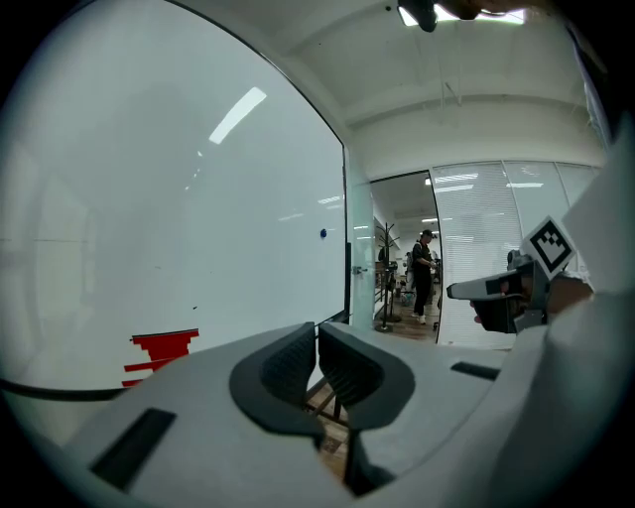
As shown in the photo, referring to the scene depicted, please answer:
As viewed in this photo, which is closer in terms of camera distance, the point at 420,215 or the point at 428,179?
the point at 428,179

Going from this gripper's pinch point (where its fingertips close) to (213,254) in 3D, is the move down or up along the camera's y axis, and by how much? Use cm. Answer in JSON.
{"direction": "up", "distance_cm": 4.7}

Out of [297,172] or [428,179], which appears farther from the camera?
[428,179]

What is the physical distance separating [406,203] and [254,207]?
280.4 cm

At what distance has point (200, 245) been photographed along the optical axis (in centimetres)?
21.0

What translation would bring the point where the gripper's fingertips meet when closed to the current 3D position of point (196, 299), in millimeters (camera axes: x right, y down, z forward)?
(-204, 26, 89)

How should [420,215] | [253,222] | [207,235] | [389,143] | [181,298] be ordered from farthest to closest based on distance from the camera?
[420,215]
[389,143]
[253,222]
[207,235]
[181,298]

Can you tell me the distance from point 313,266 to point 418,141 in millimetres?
2645

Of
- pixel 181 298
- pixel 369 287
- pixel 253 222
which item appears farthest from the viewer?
pixel 369 287

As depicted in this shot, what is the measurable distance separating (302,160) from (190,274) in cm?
43.6

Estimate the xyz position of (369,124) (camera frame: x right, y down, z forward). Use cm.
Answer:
(95.2, -230.9, 217.4)

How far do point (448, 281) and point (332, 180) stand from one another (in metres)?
1.88

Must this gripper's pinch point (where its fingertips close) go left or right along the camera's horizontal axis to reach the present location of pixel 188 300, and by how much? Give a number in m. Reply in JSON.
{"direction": "left", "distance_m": 0.212}

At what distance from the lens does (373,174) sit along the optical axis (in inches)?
83.69

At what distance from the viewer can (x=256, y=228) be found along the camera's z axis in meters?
0.30

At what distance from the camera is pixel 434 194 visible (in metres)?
1.64

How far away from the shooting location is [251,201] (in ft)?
0.96

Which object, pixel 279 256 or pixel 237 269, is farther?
pixel 279 256

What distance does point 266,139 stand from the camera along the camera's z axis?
1.047 ft

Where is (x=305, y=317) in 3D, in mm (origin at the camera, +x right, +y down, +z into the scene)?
(-37, 201, 421)

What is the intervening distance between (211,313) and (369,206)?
2186mm

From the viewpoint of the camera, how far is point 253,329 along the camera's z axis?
11.08 inches

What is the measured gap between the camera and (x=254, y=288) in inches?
11.56

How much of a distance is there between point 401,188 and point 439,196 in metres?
0.75

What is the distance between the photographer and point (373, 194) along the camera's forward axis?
2465mm

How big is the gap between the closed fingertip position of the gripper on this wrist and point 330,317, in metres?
0.48

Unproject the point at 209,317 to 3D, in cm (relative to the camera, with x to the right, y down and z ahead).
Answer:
(-18.5, 11.4, 21.2)
